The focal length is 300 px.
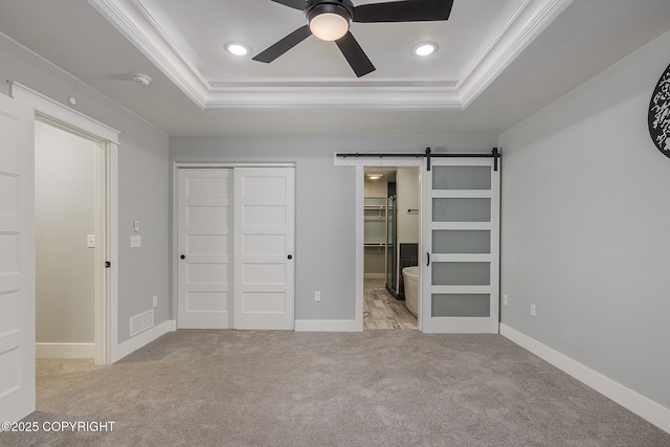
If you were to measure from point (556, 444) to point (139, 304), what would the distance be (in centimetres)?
367

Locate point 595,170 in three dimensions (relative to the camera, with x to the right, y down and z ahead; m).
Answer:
(2.04, -0.42, 2.32)

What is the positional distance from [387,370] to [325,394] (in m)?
0.68

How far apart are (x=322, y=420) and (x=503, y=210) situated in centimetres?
302

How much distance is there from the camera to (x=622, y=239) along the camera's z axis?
210cm

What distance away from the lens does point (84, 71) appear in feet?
7.28

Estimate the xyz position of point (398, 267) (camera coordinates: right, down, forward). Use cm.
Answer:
(117, 81, 548)

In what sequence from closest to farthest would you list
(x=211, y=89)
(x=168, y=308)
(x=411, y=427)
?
(x=411, y=427) → (x=211, y=89) → (x=168, y=308)

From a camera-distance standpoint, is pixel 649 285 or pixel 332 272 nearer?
pixel 649 285

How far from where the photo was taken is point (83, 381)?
2.41 metres

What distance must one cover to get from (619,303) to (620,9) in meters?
1.87

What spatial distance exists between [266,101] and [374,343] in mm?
2745

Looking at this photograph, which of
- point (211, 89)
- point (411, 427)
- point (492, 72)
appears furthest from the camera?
point (211, 89)

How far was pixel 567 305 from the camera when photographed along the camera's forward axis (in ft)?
8.46

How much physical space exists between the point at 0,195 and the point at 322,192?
8.72 ft

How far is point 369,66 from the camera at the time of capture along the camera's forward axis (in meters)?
1.92

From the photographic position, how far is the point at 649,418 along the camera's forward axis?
190cm

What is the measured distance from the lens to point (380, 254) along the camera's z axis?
724 centimetres

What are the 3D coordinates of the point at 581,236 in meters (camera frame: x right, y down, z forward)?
(2.04, 0.10, 2.45)

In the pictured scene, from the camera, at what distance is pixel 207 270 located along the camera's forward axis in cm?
372

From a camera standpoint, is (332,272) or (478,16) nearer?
(478,16)

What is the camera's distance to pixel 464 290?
3598 millimetres
